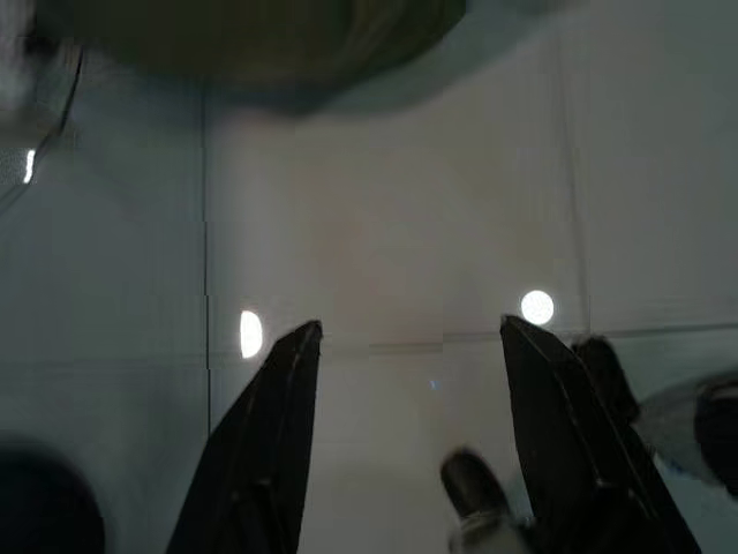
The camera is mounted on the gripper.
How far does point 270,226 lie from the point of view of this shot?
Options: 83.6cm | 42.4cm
83.6cm
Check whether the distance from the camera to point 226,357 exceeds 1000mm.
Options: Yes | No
No
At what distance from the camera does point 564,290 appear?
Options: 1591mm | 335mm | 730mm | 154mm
730mm
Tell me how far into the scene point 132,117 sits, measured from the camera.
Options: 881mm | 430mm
881mm
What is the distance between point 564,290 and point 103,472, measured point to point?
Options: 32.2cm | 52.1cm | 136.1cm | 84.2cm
84.2cm
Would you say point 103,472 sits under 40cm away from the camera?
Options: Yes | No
No
